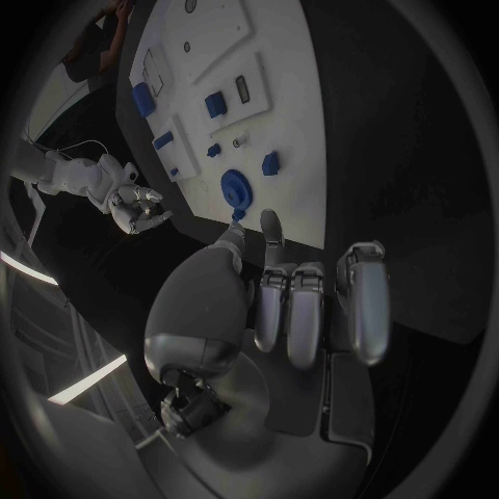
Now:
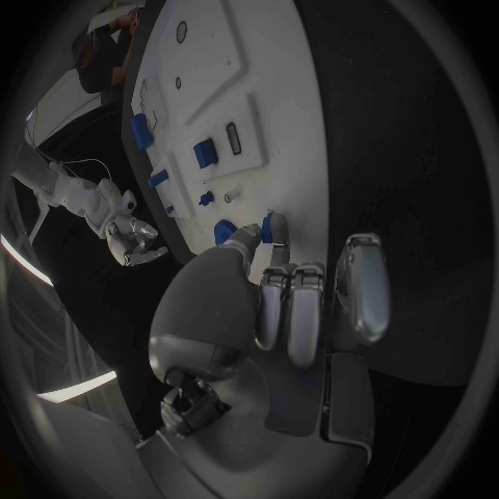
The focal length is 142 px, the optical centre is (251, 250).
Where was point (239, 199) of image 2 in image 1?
[246, 144]
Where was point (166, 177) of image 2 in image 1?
[171, 138]
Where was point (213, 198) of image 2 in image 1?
[220, 149]
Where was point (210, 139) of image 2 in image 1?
[219, 92]
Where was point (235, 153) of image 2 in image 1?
[243, 101]
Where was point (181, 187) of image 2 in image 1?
[186, 145]
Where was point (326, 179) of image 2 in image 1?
[323, 117]
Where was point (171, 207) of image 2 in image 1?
[175, 169]
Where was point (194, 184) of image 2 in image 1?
[201, 139]
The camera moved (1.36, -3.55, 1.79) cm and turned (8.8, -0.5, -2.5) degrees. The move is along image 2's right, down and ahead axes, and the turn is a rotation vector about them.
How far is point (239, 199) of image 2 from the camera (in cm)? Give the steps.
Match in image 1: (246, 144)
Lens distortion: too large to triangulate
Depth by eye ~ 16.6 cm
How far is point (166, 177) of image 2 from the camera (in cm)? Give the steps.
Match in image 1: (171, 138)
Lens distortion: too large to triangulate
Depth by eye ~ 22.4 cm
